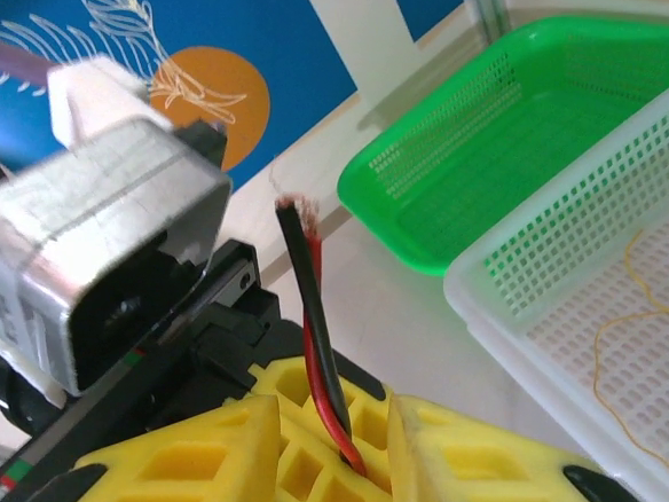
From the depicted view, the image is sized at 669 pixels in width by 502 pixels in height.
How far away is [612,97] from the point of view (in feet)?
1.846

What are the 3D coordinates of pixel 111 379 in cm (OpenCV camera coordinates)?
(-5.8, 3.3, 11.4)

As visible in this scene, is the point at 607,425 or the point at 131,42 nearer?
the point at 607,425

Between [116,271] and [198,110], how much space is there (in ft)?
1.825

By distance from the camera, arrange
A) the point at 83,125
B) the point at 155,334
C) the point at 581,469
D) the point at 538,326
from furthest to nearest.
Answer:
1. the point at 538,326
2. the point at 155,334
3. the point at 83,125
4. the point at 581,469

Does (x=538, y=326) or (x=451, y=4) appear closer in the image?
(x=538, y=326)

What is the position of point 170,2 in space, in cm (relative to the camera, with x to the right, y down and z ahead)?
(-18.7, -28.3, 50.8)

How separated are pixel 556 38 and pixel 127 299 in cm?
66.1

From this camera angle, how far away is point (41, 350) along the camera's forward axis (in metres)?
0.080

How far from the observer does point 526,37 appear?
1.959 ft

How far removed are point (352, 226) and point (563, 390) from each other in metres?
0.418

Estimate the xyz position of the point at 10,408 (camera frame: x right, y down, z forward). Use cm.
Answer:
(-10.3, 5.0, 14.0)

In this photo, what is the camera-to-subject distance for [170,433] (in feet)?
0.239

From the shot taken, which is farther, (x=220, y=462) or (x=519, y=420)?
(x=519, y=420)

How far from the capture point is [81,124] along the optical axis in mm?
92

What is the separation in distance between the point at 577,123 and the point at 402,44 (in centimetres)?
26.7

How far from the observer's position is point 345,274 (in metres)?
0.625

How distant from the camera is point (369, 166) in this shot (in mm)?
608

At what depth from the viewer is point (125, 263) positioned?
0.072 meters

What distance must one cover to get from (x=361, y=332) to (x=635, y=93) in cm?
43.1

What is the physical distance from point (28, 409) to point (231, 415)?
0.097 meters

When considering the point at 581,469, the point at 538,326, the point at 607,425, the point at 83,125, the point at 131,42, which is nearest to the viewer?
the point at 581,469

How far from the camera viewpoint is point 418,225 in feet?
1.993
